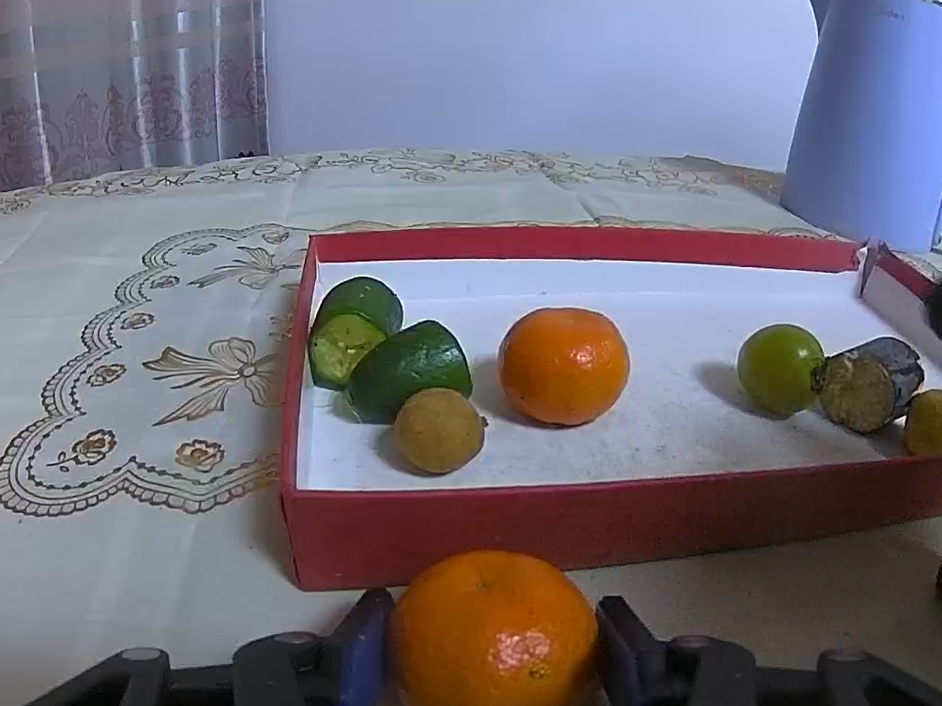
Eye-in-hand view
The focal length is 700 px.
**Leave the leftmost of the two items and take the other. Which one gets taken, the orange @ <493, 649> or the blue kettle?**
The blue kettle.

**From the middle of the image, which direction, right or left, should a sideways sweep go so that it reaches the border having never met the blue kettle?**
Left.

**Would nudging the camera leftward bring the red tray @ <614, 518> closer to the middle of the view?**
No.

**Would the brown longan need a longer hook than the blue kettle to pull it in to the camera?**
No.

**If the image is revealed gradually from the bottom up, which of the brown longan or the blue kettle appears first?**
The brown longan.

